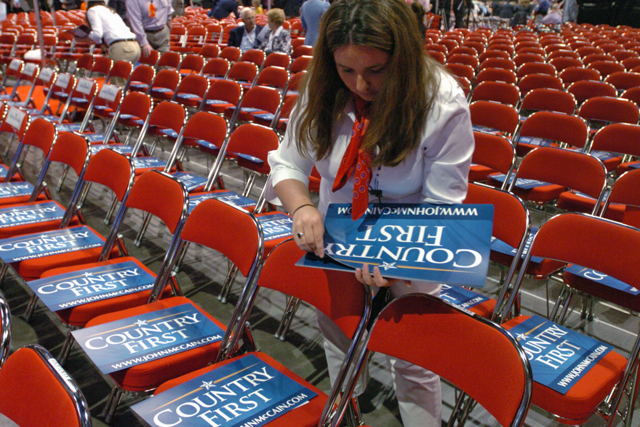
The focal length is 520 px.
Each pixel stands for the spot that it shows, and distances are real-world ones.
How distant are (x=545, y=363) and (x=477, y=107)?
300 cm

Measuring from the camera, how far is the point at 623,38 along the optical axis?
1131 cm

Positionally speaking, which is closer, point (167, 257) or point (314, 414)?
point (314, 414)

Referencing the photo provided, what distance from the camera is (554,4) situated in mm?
15821

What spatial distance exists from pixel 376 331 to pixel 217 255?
2.24 meters

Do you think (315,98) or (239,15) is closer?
(315,98)

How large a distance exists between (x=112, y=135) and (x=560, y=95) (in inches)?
179

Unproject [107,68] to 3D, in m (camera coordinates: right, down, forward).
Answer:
(-2.73, -1.86, 6.54)

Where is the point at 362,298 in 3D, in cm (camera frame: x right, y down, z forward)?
(13, 26, 160)

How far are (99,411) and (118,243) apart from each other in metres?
0.84

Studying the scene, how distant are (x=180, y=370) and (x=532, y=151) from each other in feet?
7.76

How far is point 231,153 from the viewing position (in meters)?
3.58

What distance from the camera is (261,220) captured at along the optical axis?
2901 millimetres

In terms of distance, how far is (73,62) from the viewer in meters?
10.5

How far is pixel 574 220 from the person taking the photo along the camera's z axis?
204cm

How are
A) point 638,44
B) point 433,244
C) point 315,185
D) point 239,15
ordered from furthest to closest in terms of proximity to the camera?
point 239,15 → point 638,44 → point 315,185 → point 433,244

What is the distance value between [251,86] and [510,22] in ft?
55.7

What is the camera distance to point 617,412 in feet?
6.50

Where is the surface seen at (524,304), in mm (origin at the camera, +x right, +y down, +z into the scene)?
(1187, 526, 3027)

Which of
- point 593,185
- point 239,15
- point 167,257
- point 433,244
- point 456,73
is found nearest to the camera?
point 433,244

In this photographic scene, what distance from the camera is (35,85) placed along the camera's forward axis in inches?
235

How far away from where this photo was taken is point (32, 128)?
141 inches

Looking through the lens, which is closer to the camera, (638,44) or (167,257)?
(167,257)
